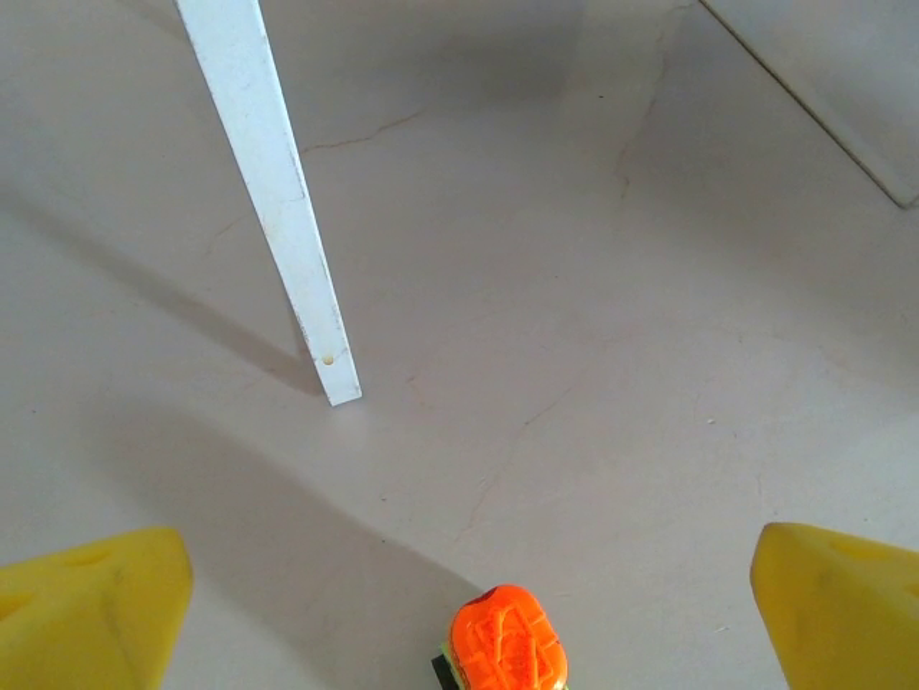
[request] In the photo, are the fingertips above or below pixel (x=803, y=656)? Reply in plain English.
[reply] In the photo, the fingertips are above pixel (x=803, y=656).
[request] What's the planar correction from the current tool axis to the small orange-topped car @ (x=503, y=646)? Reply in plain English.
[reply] The alignment correction needed for the small orange-topped car @ (x=503, y=646) in the tool frame is 0.009 m right and 0.055 m down.
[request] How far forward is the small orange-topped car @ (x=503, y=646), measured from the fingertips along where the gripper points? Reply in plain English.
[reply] Along the gripper's pointing direction, the small orange-topped car @ (x=503, y=646) lies ahead of the fingertips by 0.023 m.
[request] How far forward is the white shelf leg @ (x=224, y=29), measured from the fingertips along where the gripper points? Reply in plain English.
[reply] Along the gripper's pointing direction, the white shelf leg @ (x=224, y=29) lies ahead of the fingertips by 0.030 m.
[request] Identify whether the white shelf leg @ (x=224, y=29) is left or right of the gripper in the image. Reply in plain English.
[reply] The side of the gripper that the white shelf leg @ (x=224, y=29) is on is the left.
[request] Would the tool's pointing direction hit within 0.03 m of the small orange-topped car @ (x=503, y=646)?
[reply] No.
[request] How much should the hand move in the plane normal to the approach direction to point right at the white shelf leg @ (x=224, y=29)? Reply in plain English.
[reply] In gripper coordinates, pointing the fingers straight at the white shelf leg @ (x=224, y=29) calls for a shift of 0.038 m left and 0.078 m up.
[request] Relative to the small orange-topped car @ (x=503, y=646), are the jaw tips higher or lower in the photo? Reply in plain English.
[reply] The jaw tips are higher in the photo.
